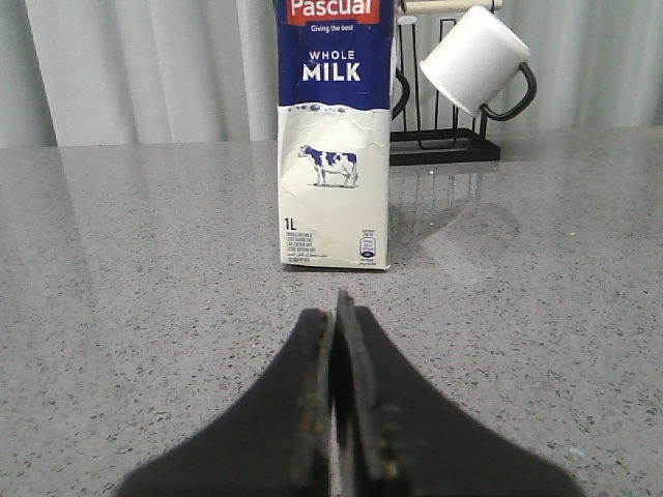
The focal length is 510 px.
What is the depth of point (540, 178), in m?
0.535
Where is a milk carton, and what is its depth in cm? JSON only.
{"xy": [335, 41], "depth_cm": 29.9}
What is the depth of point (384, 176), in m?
0.323
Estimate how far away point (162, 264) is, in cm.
37.8
